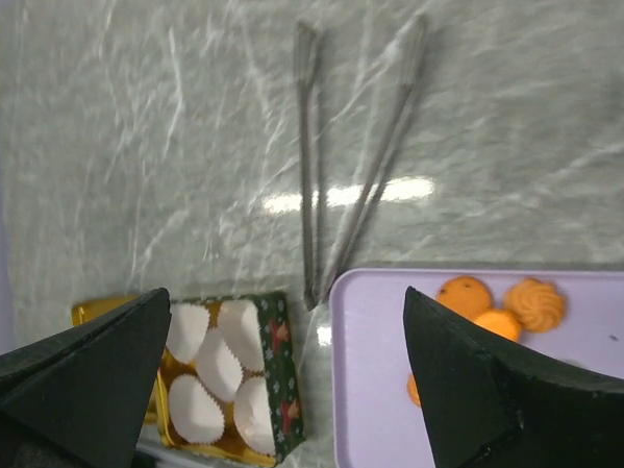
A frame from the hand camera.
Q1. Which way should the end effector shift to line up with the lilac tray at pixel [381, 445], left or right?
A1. right

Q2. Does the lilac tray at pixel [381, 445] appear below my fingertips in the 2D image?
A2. yes

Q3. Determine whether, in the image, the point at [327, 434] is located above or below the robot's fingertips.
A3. below

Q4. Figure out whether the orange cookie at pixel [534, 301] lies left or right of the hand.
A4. right

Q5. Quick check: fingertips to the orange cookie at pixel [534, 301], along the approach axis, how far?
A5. 8.5 cm

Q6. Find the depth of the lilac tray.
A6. 39.1 cm

